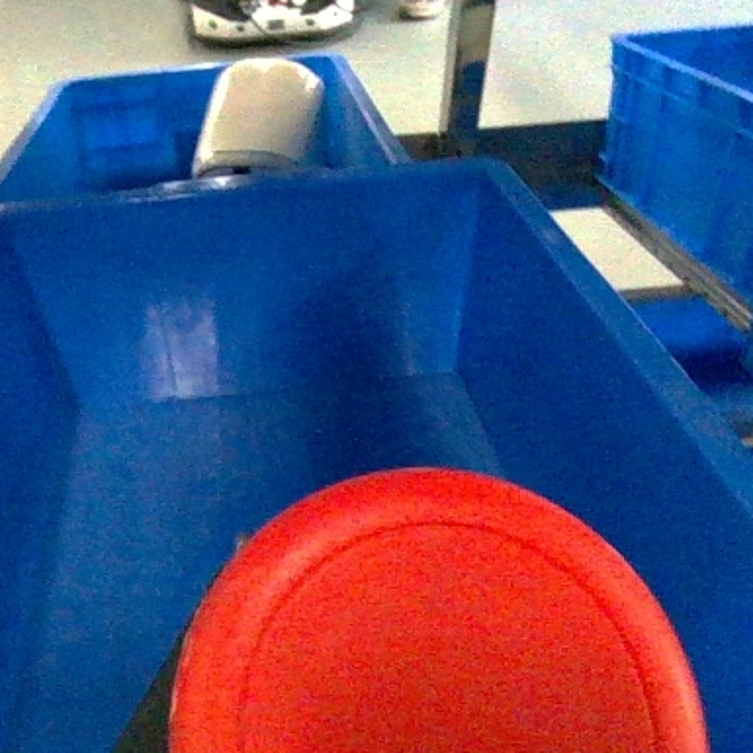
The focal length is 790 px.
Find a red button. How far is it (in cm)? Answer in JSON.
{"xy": [441, 683], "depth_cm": 6.2}
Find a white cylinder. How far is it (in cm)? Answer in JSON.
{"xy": [259, 112], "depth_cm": 83.7}
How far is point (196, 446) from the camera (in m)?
0.59
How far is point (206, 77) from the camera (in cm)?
91.1
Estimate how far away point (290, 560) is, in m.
0.06
